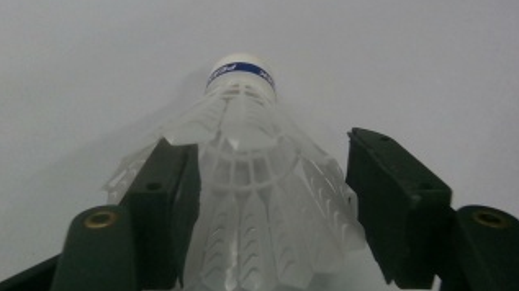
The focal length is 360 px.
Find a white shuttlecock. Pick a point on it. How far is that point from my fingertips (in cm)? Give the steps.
Where the fingertips would meet: at (269, 159), depth ≈ 11.4 cm
White shuttlecock: at (275, 229), depth ≈ 9.7 cm
Forward = object depth - fingertip depth = 9.7 - 11.4 = -1.7 cm
Right of the fingertips ≈ 0.0 cm
Down from the fingertips ≈ 1.8 cm
Total distance = sqrt(forward^2 + right^2 + down^2) = sqrt((-1.7)^2 + 0.0^2 + 1.8^2) = 2.5 cm
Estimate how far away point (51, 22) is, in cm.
14.6
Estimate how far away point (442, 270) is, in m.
0.069
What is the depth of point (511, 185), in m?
0.157
